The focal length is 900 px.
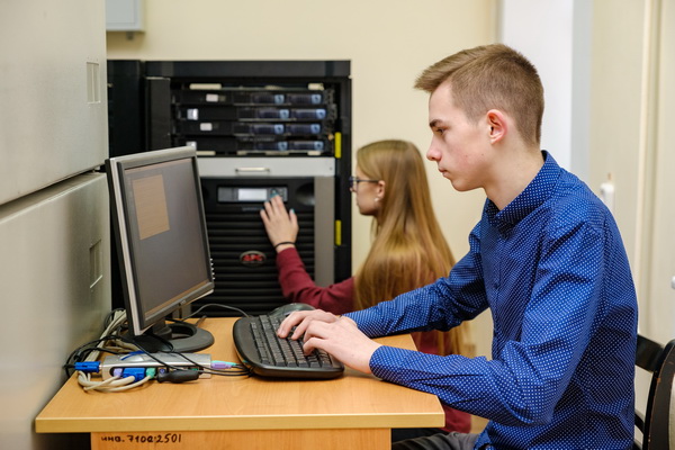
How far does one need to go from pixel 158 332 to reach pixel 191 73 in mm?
967

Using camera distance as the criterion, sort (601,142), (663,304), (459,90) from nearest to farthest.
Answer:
(459,90) → (663,304) → (601,142)

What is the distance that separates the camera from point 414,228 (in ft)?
8.21

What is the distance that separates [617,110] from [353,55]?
1082 millimetres

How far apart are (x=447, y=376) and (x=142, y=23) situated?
7.57 ft

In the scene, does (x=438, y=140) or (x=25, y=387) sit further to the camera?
(x=438, y=140)

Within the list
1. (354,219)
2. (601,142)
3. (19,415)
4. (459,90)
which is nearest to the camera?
(19,415)

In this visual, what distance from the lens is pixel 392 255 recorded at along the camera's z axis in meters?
2.39

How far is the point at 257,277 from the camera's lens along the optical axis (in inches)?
101

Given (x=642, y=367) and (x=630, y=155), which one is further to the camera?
(x=630, y=155)

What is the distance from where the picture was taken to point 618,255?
1535 mm

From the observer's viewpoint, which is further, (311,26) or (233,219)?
(311,26)

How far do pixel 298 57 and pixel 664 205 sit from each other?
60.7 inches

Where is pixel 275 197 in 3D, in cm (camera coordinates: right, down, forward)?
(-17, -8, 251)

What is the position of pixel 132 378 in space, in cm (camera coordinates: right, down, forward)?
(-35, 26, 155)

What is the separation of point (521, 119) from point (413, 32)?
1.91m

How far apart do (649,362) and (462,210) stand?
6.10 ft

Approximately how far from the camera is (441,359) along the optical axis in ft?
5.00

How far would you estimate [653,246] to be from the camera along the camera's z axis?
253 cm

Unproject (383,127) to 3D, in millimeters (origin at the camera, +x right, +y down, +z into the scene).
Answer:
(176, -377, 3477)

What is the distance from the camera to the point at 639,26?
257 cm

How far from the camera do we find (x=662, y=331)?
2463 millimetres

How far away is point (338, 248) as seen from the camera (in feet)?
8.54
